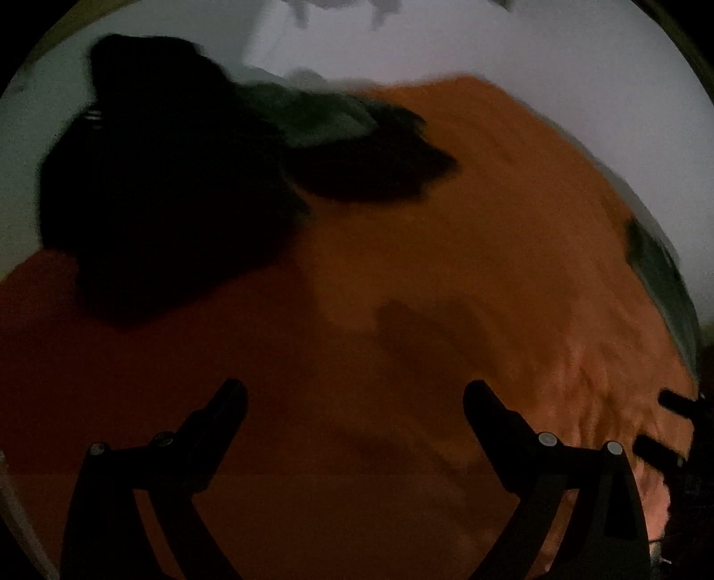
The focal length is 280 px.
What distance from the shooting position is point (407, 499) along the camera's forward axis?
0.227 meters

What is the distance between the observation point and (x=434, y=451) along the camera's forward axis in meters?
0.253

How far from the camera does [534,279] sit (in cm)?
37.3

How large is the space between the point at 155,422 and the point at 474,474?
35.9 centimetres

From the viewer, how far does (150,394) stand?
233mm

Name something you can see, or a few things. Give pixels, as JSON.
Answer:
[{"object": "folded grey-green garment", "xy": [660, 267]}, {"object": "orange blanket", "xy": [469, 222]}, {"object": "white wall", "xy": [535, 40]}]

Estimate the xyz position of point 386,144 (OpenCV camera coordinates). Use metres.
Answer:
(0.057, -0.279, 0.437)

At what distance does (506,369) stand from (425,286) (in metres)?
0.152

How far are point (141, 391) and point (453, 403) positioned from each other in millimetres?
358

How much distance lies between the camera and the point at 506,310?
0.339 meters

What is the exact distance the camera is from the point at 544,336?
0.327 meters

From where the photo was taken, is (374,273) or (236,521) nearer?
(236,521)

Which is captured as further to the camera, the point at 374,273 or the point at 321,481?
the point at 374,273

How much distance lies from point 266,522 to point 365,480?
11.4 centimetres

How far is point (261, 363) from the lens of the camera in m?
0.275

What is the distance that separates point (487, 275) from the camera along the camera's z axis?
363 mm

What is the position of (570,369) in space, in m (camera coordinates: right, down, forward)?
(0.325, 0.106, 0.310)
